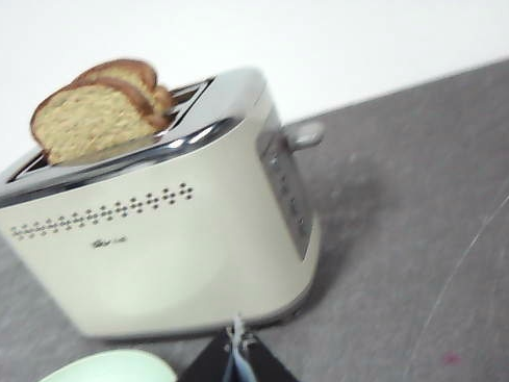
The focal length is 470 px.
Question: offset fingertips→the bread located at (87, 117), gripper frame, all three axes
In cm, please.
Answer: left: 10.8; up: 3.7; forward: 24.3

Question: What's the left-right separation from the fingertips to the toaster located at (178, 229)? In cm, please.
Answer: left: 4.1

Question: By how much should the gripper move forward to bring its tips level with the toaster located at (178, 229)? In cm, please. Digits only.
Answer: 20.5

